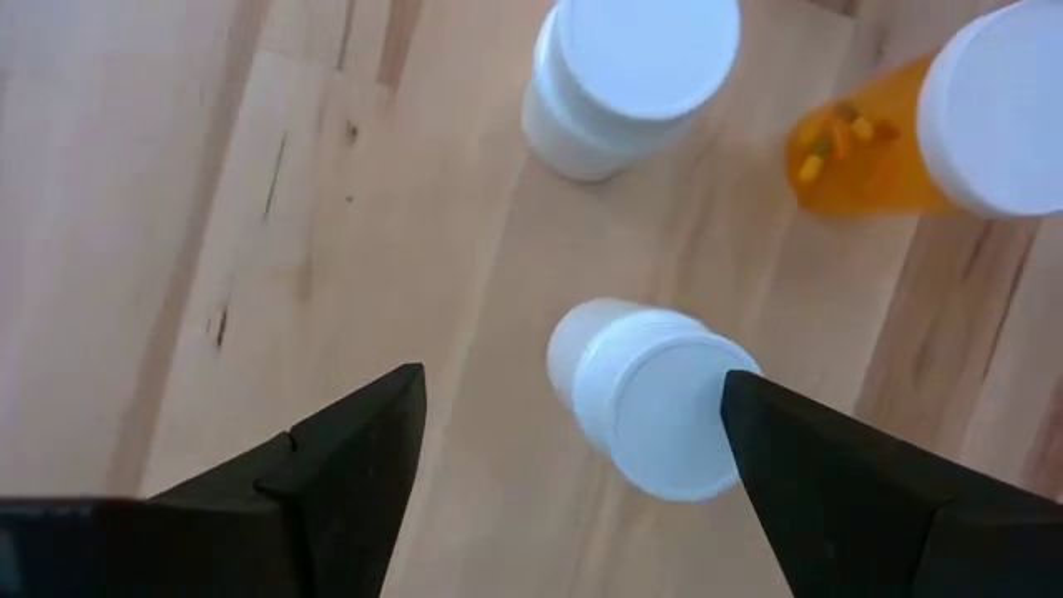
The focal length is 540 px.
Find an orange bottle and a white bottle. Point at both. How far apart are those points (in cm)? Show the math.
Orange bottle: pixel (897, 127), depth: about 12.4 cm
White bottle: pixel (651, 407), depth: about 10.8 cm
Gap across the image: about 8.7 cm
Depth gap = 12.4 - 10.8 = 1.6 cm
Distance = sqrt(gap across the image^2 + depth gap^2) = sqrt(8.7^2 + 1.6^2) = 8.8 cm
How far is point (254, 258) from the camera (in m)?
0.166
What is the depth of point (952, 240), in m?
0.183
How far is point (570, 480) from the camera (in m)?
0.181
